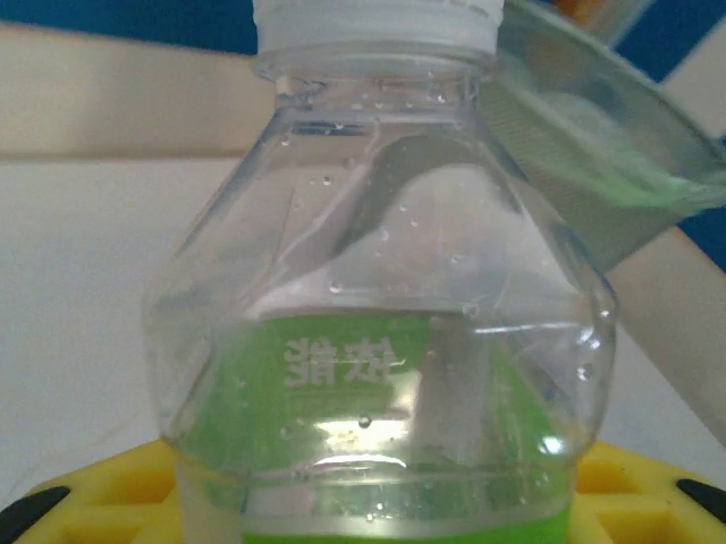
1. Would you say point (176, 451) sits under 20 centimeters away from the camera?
yes
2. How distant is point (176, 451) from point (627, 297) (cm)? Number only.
77.6
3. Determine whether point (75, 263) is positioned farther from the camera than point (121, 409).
yes
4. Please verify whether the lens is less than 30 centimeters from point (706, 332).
no
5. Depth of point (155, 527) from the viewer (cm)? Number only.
5.6
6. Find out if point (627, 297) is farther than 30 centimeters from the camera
yes
